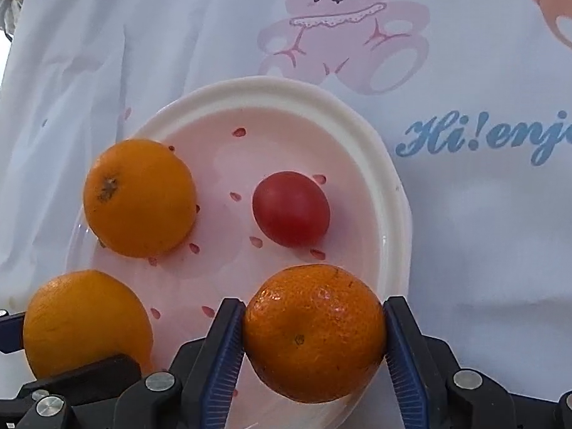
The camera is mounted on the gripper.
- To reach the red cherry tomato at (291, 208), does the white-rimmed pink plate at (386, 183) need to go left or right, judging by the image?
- Left
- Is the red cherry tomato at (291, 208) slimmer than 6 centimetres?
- Yes
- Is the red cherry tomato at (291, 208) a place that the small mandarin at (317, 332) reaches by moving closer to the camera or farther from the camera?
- Farther
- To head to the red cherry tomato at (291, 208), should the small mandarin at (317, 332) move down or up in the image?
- Up
